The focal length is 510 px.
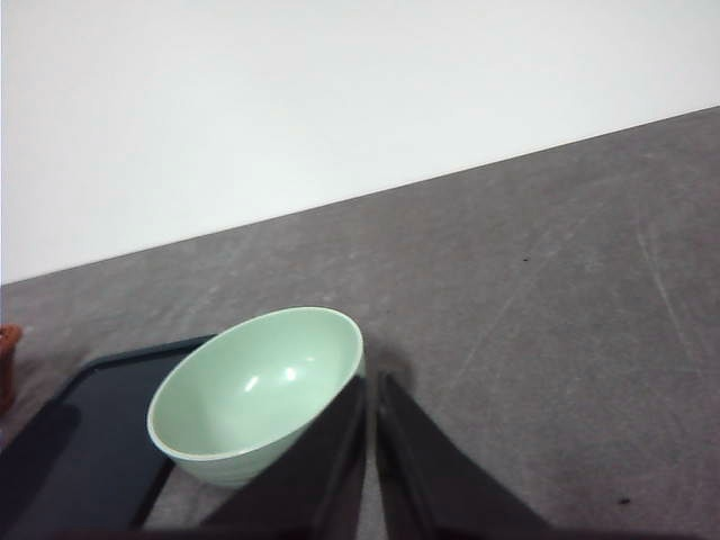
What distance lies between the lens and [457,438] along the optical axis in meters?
0.300

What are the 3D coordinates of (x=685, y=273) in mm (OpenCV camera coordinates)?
(232, 4, 375)

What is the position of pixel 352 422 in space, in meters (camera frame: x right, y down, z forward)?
(-0.003, 0.030, 0.098)

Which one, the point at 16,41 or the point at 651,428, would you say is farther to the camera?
the point at 16,41

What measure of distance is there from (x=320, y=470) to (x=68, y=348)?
57.5cm

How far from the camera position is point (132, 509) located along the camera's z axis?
311 millimetres

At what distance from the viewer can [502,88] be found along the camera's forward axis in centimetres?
66.4

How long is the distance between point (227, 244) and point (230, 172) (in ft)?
0.353

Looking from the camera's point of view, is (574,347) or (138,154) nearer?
(574,347)

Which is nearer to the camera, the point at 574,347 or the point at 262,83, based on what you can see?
the point at 574,347

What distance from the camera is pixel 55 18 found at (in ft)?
2.130

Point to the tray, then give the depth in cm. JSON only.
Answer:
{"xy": [86, 449], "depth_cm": 37.9}

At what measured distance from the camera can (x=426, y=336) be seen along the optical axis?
394 mm

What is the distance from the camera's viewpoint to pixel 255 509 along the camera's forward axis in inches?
2.78

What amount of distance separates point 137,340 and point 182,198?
294mm

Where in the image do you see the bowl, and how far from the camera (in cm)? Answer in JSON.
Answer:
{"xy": [257, 393], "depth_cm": 36.8}

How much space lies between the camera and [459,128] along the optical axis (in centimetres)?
69.0

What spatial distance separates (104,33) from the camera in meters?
0.655

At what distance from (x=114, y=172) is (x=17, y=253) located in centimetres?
23.3
